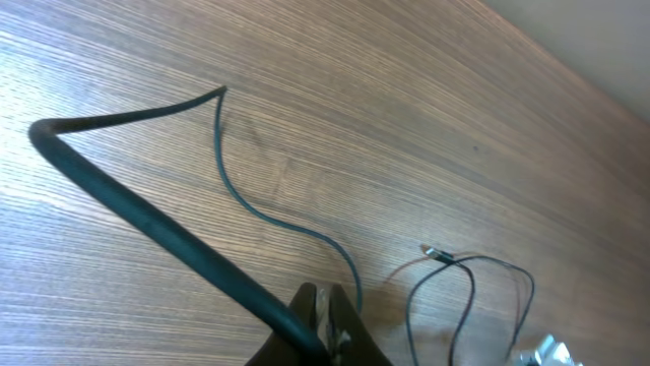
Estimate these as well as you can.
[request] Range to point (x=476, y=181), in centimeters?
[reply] about 40.9 centimeters
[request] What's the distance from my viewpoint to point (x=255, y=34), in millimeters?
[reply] about 303 millimeters
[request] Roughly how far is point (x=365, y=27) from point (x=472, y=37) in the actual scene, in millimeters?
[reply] about 158 millimeters
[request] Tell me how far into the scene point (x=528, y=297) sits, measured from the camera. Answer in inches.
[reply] about 17.4 inches
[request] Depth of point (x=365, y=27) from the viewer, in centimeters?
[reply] about 35.0 centimeters
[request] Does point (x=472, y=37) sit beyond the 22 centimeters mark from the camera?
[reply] yes
